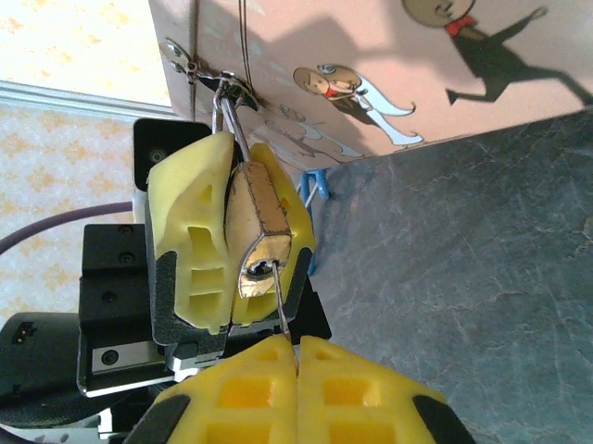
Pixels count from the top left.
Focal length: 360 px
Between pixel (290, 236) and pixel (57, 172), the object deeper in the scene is pixel (57, 172).
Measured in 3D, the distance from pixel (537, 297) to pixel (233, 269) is 4.7 inches.
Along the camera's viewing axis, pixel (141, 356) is 5.6 inches out.
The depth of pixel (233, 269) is 4.6 inches.
